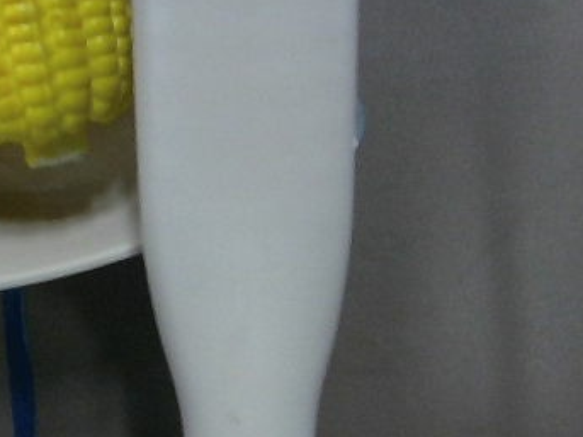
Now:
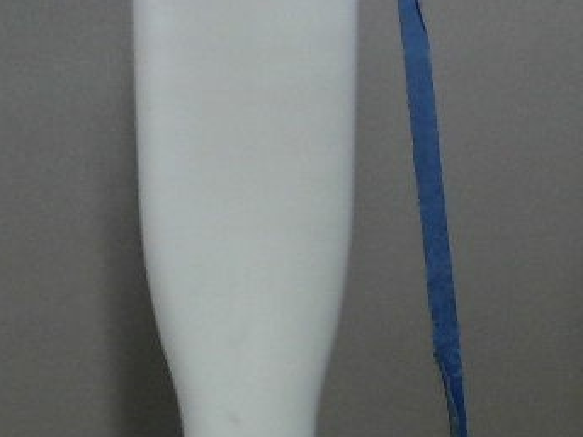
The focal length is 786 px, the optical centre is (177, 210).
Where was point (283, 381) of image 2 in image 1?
moved
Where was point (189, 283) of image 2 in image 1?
moved
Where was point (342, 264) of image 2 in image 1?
moved
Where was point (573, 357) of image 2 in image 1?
out of view
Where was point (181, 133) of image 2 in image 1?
moved
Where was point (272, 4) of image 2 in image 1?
moved
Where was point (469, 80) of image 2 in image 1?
out of view
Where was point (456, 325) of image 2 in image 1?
out of view
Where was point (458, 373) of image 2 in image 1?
out of view
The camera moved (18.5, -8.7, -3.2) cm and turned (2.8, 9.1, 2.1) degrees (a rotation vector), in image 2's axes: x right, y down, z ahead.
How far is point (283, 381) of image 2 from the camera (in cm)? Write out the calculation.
Match in image 1: it moved, so can't triangulate
Depth by eye: about 11.5 cm
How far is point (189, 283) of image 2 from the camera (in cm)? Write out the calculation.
Match in image 1: it moved, so can't triangulate
Depth by eye: about 11.5 cm
